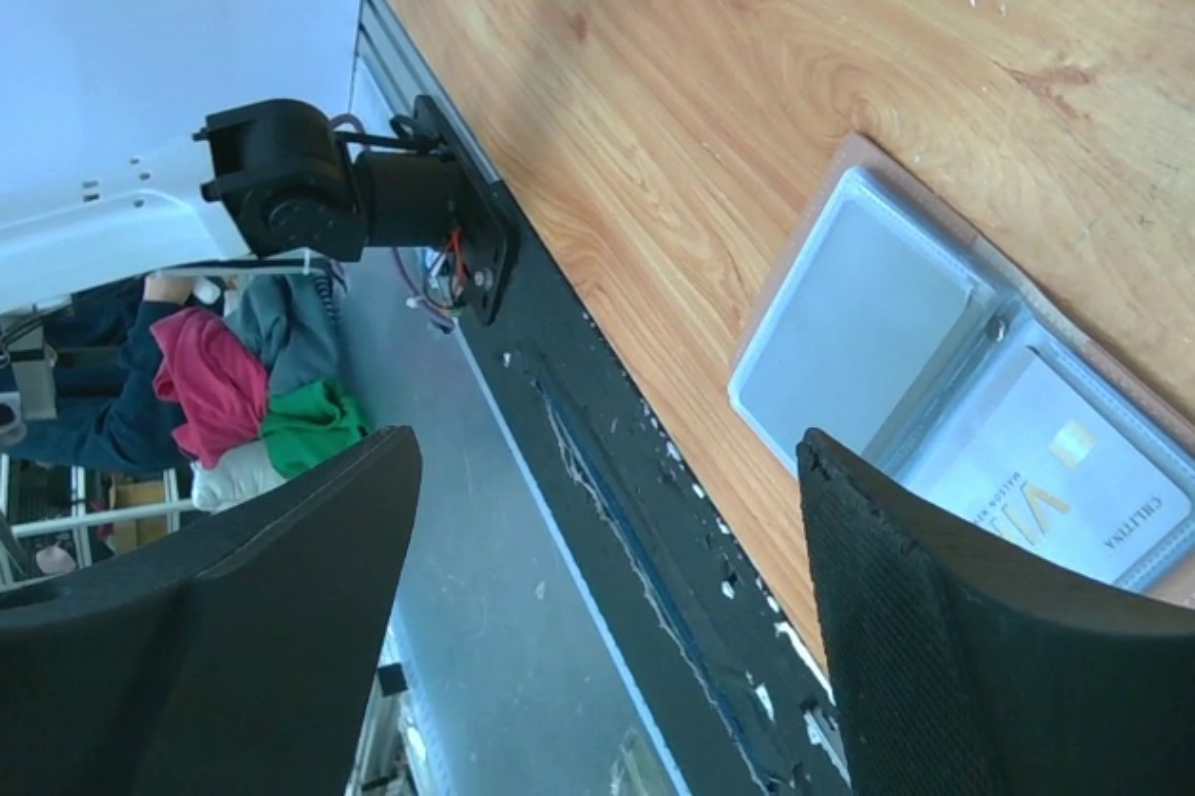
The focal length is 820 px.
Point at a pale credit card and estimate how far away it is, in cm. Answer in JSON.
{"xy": [1028, 464], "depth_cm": 20.8}
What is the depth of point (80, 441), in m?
1.212
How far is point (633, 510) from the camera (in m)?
0.400
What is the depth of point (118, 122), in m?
0.717
